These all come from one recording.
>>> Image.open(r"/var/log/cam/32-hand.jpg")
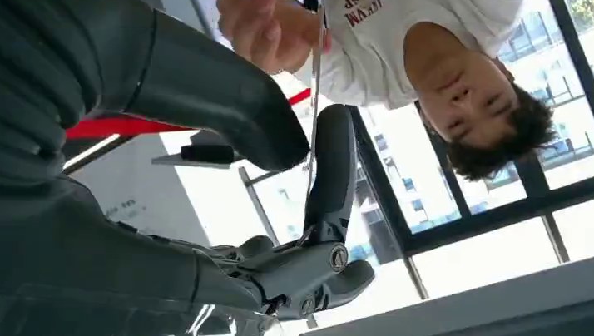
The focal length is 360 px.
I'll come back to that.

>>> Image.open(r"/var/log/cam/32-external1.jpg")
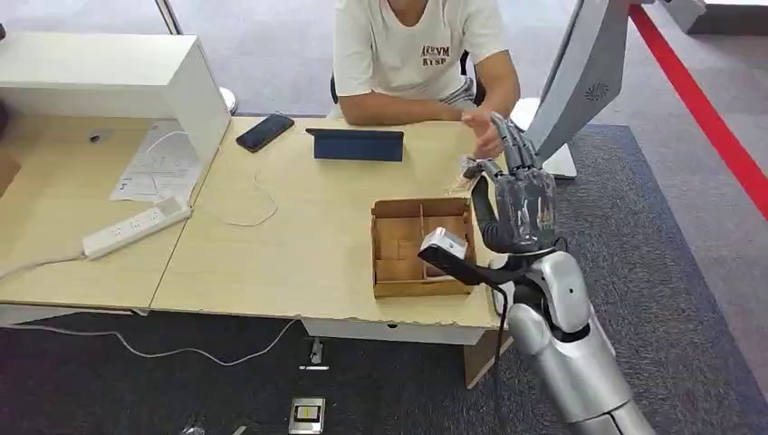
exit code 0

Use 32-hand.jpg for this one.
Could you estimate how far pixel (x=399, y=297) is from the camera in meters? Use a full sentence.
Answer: The estimated depth of pixel (x=399, y=297) from the camera is 3.77 metres.
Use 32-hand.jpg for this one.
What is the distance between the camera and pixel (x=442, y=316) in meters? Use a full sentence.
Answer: The camera is separated from pixel (x=442, y=316) by 3.14 metres.
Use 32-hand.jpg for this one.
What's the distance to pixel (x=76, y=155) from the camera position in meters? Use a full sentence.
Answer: The camera is separated from pixel (x=76, y=155) by 3.48 metres.
